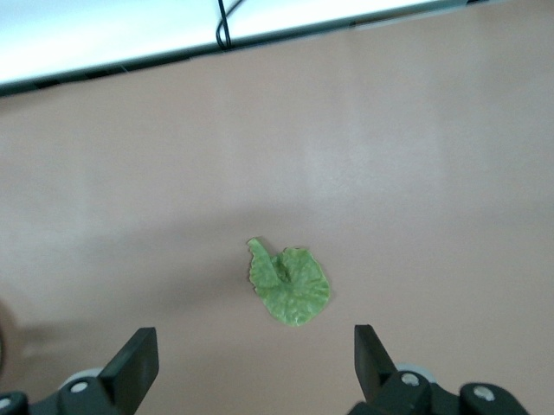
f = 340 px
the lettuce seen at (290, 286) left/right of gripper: right
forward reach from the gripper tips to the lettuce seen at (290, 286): 33.3 cm
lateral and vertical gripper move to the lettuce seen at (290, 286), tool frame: 3.1 cm right, 9.7 cm down
